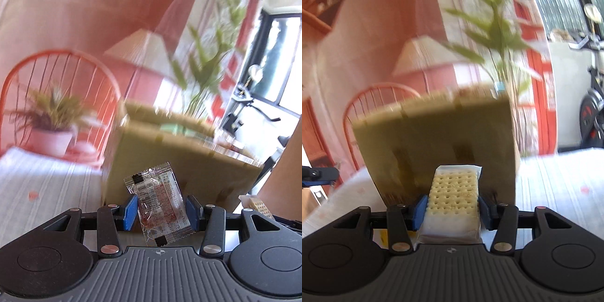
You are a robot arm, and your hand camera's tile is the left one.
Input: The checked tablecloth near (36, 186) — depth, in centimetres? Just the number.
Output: 33.8
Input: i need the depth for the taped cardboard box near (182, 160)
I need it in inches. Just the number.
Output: 10.1
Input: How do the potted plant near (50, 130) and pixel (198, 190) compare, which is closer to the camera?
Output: pixel (198, 190)
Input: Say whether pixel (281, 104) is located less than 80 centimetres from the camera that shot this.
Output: No
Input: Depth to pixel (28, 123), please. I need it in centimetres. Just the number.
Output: 42.4
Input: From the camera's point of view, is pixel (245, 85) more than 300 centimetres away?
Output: No
